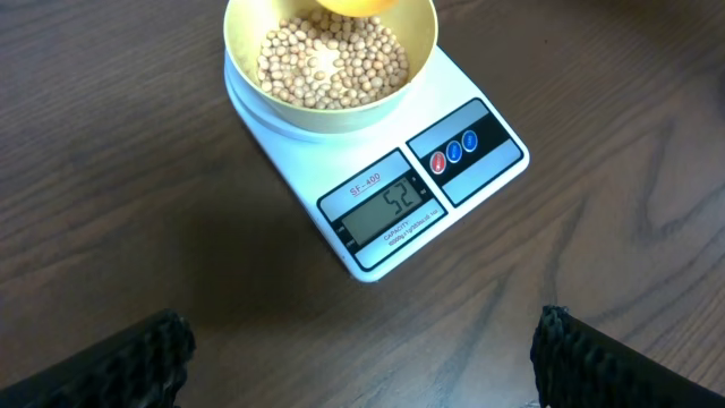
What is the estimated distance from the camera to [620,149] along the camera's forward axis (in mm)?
281

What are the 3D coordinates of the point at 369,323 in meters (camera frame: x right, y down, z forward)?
(0.003, 0.074, 0.229)

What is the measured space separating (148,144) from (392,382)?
23.3 centimetres

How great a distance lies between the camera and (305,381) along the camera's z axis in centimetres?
21.6

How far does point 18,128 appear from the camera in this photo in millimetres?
265

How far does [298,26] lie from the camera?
0.242 metres

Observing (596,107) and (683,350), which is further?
(596,107)

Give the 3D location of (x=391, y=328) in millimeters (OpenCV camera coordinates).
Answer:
(16, 77, 229)

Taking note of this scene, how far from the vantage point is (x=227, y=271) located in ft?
0.774

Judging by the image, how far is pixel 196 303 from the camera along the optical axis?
0.229 metres

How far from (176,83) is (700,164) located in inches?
16.09

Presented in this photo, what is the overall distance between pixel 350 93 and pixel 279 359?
16.9cm

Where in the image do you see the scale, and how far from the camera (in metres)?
[487, 170], 0.251 metres

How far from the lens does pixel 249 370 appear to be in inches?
8.55

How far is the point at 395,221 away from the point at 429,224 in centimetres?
2.2

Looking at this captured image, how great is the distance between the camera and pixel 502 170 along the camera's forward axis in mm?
252

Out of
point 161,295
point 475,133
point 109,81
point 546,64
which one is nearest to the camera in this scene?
point 161,295

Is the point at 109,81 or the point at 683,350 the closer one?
the point at 683,350
